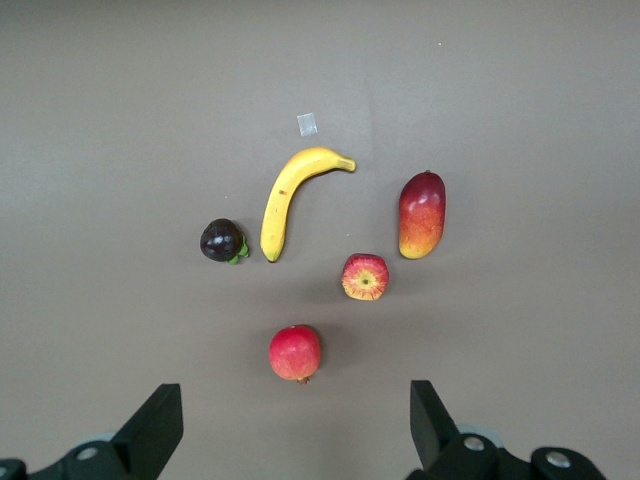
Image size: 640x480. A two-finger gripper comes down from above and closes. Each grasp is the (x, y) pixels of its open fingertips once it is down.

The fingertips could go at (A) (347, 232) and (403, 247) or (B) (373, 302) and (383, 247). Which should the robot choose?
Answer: B

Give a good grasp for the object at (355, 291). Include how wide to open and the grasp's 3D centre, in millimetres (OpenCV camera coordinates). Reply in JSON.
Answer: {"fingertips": [[335, 272], [394, 275]], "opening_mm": 84, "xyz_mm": [59, 42, 554]}

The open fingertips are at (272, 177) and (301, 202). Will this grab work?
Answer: Yes

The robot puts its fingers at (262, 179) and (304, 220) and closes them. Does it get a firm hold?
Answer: Yes

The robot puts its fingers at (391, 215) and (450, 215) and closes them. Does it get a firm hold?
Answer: Yes

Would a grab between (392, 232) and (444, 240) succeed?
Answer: Yes

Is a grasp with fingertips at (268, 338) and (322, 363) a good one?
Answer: Yes

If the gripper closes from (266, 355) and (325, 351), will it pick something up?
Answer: Yes

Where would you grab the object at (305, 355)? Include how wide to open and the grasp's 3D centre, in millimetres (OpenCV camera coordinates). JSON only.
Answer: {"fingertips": [[267, 341], [324, 361]], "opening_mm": 90, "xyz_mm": [-41, 158, 574]}

